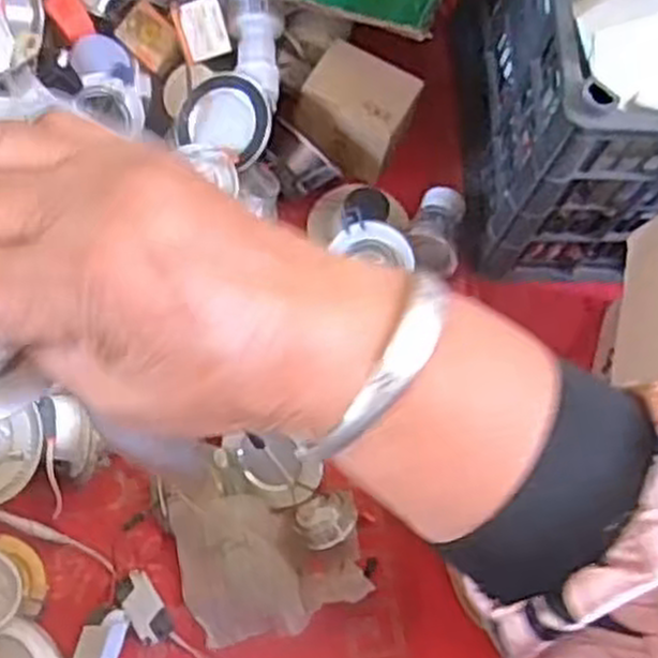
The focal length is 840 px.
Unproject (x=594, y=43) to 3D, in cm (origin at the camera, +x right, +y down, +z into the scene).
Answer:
(19.5, -21.1, 68.0)

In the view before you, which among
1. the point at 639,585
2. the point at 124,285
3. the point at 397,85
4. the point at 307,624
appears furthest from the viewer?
the point at 397,85

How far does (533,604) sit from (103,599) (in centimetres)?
58.9

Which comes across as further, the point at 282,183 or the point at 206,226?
the point at 282,183

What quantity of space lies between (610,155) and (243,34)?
14.68 inches

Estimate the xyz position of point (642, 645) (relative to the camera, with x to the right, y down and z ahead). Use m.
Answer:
(0.095, 0.098, 0.262)

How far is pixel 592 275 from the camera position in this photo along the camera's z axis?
928 mm

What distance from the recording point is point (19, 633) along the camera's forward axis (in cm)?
70.0

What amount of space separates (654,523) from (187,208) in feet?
0.515

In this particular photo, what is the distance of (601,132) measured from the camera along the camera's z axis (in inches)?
27.52

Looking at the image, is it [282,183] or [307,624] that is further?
[282,183]

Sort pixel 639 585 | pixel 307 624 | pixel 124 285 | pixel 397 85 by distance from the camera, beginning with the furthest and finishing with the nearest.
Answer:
pixel 397 85, pixel 307 624, pixel 639 585, pixel 124 285

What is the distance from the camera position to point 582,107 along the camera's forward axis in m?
0.666

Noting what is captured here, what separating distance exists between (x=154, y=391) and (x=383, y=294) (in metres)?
0.071

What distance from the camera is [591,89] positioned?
66.8cm

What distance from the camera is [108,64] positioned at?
864mm

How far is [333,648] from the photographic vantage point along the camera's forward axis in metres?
0.750

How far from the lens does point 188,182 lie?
224 millimetres

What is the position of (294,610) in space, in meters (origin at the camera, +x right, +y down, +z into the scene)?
(-0.033, 0.257, 0.748)

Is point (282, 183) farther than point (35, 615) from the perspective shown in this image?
Yes

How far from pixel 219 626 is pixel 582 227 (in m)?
0.515

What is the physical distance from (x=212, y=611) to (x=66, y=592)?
141mm

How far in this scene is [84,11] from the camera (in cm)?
87.2
